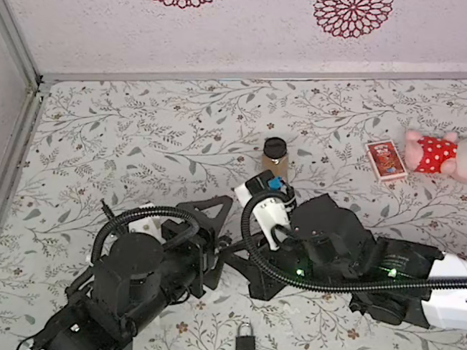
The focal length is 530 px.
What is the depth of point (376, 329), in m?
0.869
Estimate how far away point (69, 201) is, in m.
1.030
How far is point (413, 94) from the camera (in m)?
1.208
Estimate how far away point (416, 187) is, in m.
1.050
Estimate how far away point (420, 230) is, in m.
0.988
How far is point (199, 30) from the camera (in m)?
1.185
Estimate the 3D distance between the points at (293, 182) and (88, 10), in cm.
56.7
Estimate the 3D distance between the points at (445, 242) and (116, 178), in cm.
64.0
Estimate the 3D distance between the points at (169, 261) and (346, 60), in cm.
76.1
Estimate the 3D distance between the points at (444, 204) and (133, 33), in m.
0.748
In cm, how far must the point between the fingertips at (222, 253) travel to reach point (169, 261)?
9.8
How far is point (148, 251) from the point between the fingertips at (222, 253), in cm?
17.5
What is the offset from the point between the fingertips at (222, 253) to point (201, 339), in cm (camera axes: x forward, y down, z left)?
13.0, 16.9, 4.4
